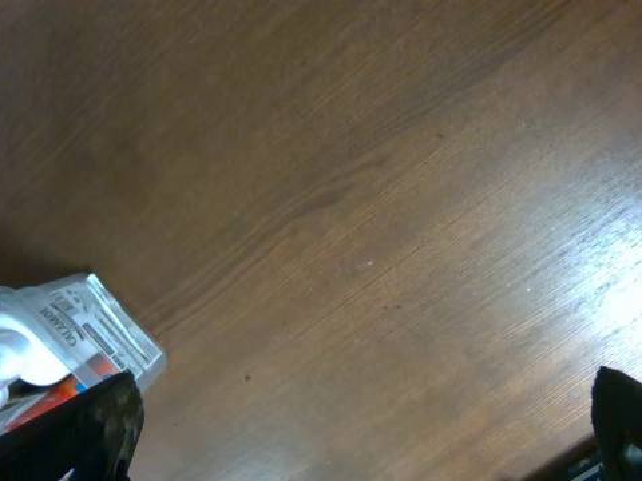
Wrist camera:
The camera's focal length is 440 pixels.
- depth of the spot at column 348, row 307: 38 cm.
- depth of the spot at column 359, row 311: 38 cm.
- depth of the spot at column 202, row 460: 42 cm.
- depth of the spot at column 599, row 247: 35 cm.
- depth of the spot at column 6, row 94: 37 cm.
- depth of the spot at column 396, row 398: 39 cm.
